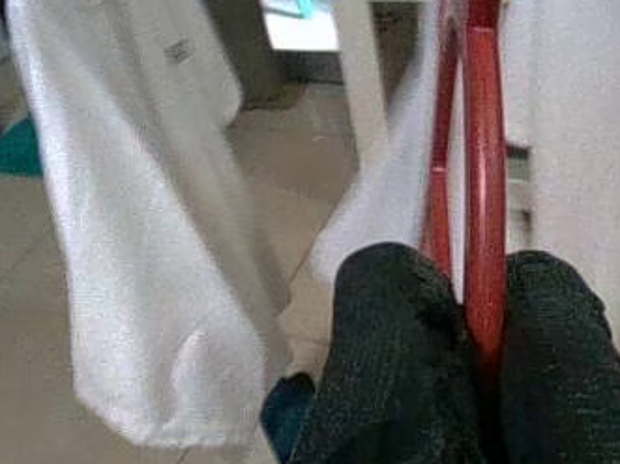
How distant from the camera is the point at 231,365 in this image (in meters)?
0.495

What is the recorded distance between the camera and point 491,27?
8.8 cm

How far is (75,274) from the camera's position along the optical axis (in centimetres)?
43.6

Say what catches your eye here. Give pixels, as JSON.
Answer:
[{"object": "thin red plastic hanger", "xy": [484, 167]}]

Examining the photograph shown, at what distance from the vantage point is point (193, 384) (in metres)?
0.479

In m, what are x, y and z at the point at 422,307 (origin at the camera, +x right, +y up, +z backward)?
(0.012, -0.008, -0.077)

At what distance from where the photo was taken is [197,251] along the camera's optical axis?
0.465 m

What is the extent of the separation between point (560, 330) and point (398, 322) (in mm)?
16

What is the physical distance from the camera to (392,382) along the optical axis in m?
0.067

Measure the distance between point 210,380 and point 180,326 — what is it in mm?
43

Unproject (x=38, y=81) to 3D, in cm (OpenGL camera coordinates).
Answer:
(-14.1, 8.0, -41.5)

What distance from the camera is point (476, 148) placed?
8.8 centimetres

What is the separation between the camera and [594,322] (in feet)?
0.251
